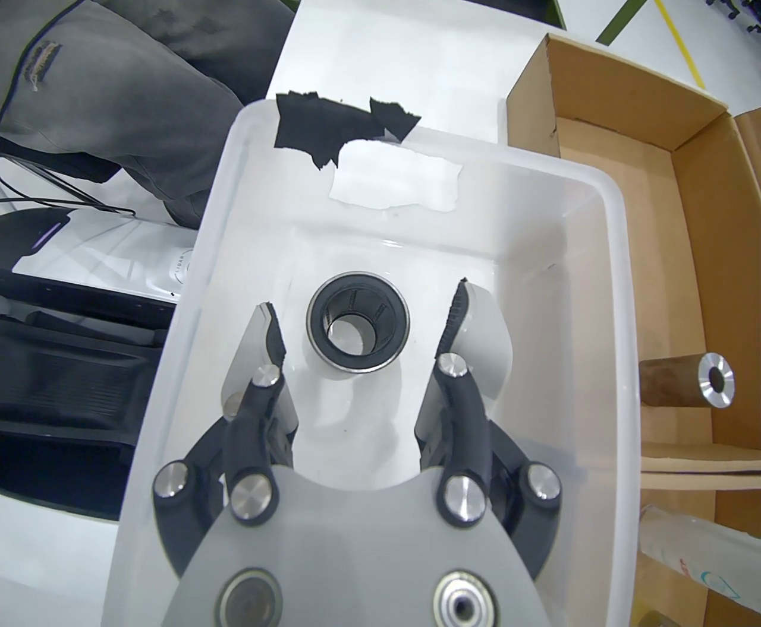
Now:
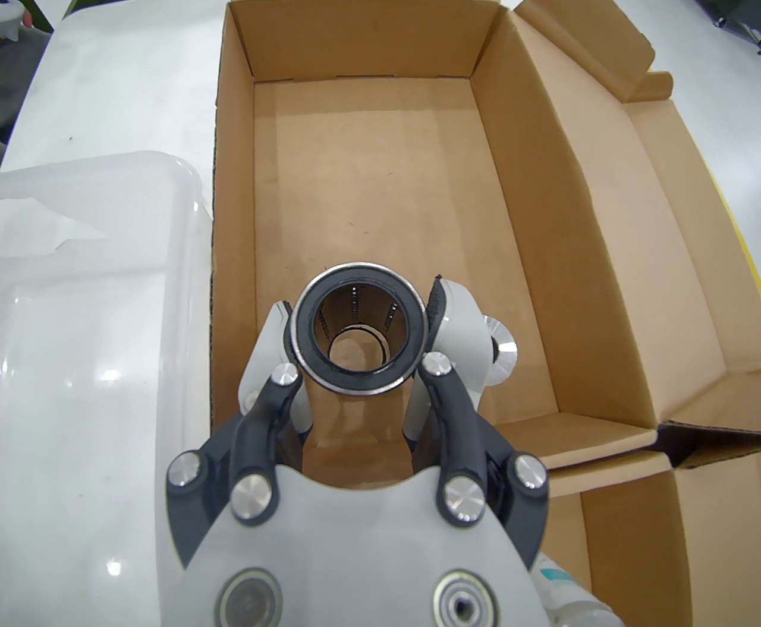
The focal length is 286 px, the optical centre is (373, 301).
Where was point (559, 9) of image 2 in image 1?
[760, 128]
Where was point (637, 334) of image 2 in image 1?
out of view
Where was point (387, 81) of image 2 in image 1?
[612, 135]
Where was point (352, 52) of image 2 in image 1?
[603, 106]
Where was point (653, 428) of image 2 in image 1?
out of view
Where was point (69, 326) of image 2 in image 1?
hidden
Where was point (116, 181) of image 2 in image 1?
[544, 179]
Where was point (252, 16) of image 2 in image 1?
[555, 55]
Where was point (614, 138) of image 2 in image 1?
out of view
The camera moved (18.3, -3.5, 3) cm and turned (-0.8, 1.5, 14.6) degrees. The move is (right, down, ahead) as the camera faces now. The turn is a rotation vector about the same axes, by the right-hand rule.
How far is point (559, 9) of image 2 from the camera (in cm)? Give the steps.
In image 1: (760, 128)
Lens distortion: too large to triangulate
Depth ~ 20.9 cm
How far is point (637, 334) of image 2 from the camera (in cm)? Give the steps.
In image 1: out of view, so can't triangulate
Depth ~ 14.5 cm
